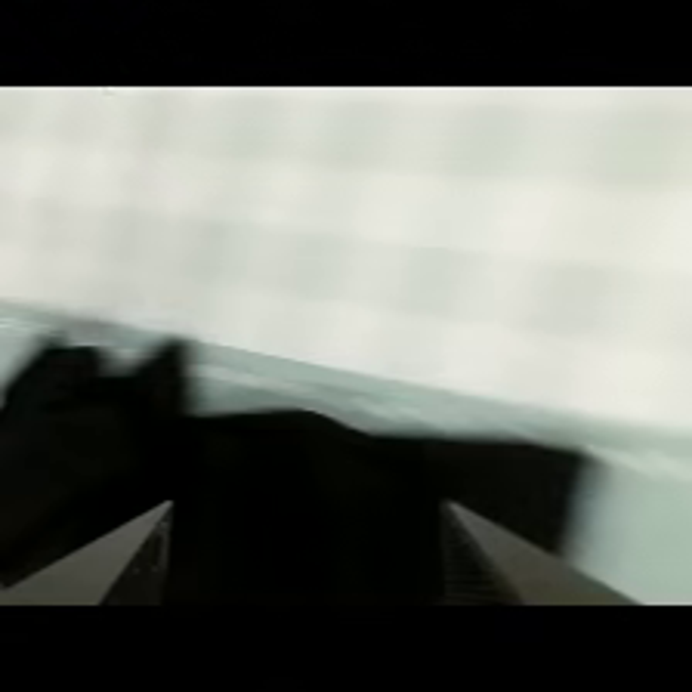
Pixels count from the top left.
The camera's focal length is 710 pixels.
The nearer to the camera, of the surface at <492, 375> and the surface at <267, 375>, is the surface at <492, 375>.
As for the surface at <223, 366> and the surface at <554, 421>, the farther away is the surface at <223, 366>.
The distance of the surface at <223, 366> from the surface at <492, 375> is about 18 cm.
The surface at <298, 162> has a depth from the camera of 44 cm.
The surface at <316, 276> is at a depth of 43 cm.
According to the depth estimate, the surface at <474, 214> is 39 cm from the camera.
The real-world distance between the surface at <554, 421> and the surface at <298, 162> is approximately 22 cm.
